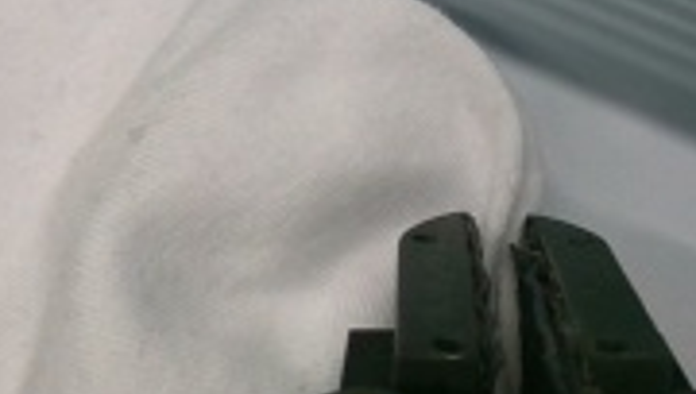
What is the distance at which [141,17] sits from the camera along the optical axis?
0.446 feet

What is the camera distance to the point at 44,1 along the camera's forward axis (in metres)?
0.147

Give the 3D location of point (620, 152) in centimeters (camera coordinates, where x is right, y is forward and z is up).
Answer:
(4.0, 11.9, 0.6)

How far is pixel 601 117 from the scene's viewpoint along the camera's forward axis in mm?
122

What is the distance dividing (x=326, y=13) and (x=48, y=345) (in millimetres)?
55

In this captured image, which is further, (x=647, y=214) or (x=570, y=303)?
(x=647, y=214)

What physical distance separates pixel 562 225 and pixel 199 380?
0.045 m

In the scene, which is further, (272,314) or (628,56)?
(628,56)

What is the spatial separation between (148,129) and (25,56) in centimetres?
3.8

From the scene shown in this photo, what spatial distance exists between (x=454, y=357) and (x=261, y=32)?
62mm

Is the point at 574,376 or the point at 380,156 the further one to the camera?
the point at 380,156

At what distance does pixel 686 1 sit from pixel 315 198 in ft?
0.226

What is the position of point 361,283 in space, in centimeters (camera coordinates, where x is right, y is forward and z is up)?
(0.2, 9.6, -1.0)

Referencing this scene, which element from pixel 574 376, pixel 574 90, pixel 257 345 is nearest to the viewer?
pixel 574 376

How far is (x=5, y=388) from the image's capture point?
4.17 inches

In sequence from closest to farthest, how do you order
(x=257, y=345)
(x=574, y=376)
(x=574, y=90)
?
(x=574, y=376) < (x=257, y=345) < (x=574, y=90)

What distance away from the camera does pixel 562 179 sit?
11.6cm

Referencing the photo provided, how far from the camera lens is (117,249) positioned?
0.104 m

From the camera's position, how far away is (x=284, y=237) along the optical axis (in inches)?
3.96

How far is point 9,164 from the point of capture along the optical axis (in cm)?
12.8

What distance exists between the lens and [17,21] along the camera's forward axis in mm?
146

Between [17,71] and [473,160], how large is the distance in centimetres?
8.0

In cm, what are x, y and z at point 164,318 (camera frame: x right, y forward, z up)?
(-2.1, 10.0, -1.4)
